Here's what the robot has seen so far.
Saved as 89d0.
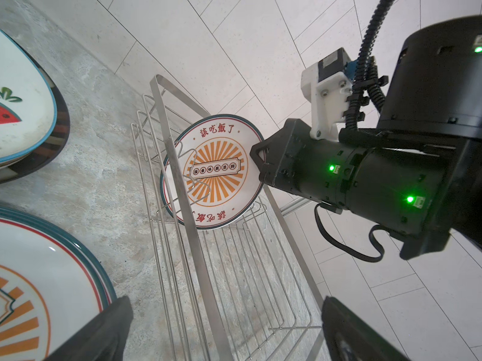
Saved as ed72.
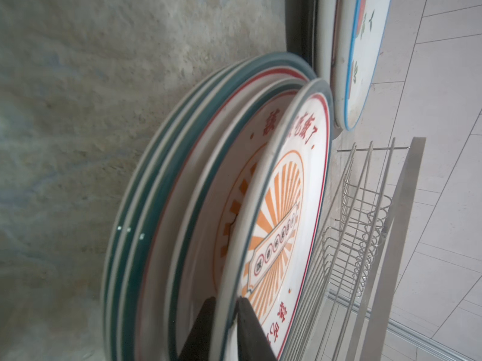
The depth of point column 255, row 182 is 6.7 centimetres.
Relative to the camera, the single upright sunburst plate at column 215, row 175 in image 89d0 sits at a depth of 31.3 centimetres.
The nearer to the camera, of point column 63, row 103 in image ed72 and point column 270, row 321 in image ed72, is point column 63, row 103 in image ed72.
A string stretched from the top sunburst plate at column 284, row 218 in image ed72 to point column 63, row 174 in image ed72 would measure 12.8 centimetres.
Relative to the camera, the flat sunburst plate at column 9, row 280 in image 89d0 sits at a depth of 12.7 centimetres.
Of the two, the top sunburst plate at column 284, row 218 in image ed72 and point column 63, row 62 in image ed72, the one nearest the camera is point column 63, row 62 in image ed72.
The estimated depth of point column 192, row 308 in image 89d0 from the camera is 26.9 centimetres.
